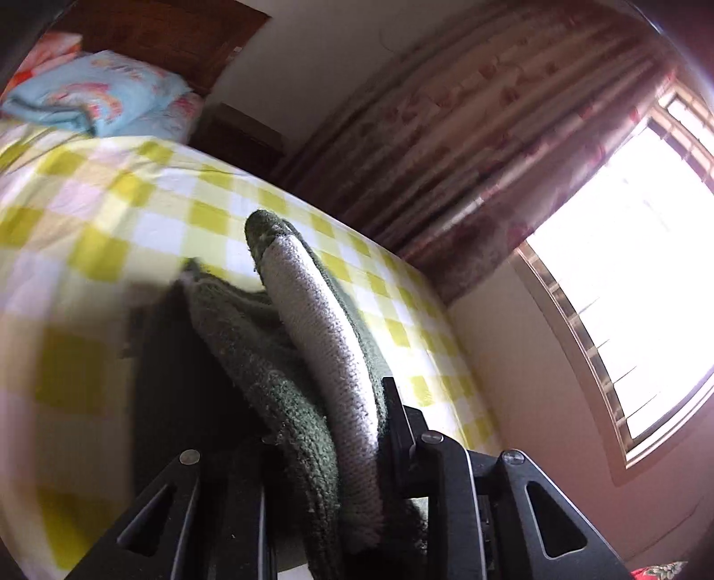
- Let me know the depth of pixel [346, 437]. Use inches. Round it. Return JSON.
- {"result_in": 3}
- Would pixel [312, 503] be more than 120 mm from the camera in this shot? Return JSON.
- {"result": false}
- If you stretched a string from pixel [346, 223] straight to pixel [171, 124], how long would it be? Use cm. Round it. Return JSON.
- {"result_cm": 82}
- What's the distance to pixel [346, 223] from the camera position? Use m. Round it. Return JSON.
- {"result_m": 1.05}
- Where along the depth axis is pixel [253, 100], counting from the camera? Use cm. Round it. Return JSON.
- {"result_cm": 118}
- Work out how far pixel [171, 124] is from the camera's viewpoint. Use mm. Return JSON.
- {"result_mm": 673}
